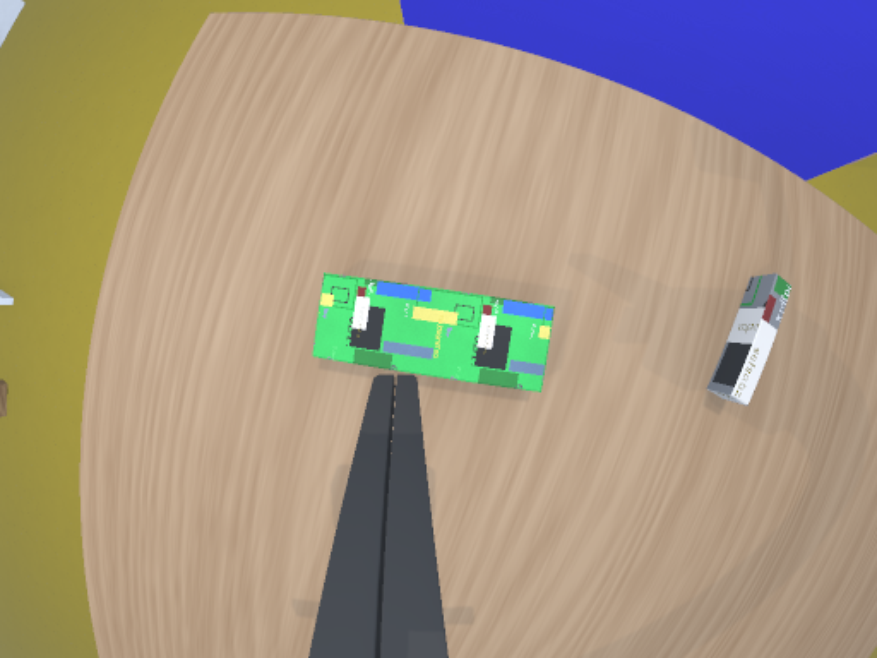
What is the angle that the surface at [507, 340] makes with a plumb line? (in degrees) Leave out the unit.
90

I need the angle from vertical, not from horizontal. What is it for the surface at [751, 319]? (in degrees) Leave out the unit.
1

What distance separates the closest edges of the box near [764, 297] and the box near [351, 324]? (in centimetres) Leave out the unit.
10.6

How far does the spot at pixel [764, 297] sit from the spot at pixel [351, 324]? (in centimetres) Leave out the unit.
22.3

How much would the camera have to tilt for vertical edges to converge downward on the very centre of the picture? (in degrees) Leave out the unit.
3

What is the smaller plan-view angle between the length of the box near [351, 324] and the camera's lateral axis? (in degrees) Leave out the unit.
9

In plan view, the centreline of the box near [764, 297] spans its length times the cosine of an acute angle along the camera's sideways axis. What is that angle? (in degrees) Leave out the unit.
63

